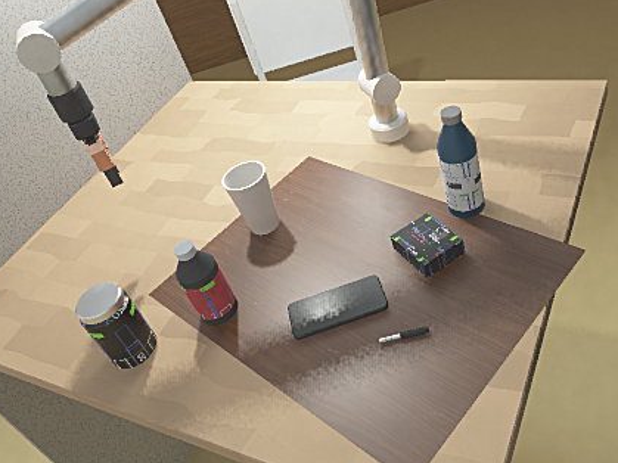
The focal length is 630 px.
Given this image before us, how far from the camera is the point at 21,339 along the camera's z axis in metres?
1.086

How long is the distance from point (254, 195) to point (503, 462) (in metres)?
0.554

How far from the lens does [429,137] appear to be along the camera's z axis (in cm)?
117.2

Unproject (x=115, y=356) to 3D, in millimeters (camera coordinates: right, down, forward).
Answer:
(-285, 184, 936)

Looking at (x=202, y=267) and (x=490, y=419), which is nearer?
(x=490, y=419)

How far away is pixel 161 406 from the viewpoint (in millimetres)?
894

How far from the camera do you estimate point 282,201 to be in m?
1.159

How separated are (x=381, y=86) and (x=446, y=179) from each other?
0.845ft

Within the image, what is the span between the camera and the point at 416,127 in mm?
1208

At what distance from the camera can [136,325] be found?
0.931 metres

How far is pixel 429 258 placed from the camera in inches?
35.77

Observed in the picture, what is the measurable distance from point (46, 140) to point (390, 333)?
0.869 meters

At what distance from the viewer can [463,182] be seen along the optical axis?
3.084ft

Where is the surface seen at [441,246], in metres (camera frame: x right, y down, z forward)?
(0.196, 0.022, 0.919)

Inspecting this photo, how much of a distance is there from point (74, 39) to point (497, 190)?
690 mm
